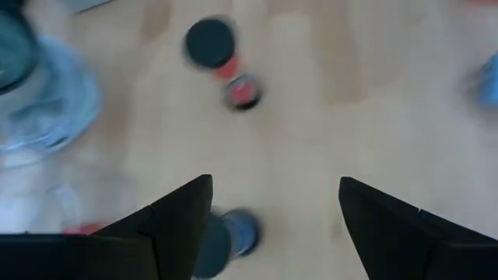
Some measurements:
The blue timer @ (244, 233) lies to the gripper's left.
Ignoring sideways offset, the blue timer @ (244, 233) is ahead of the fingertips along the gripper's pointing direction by 9.1 centimeters.
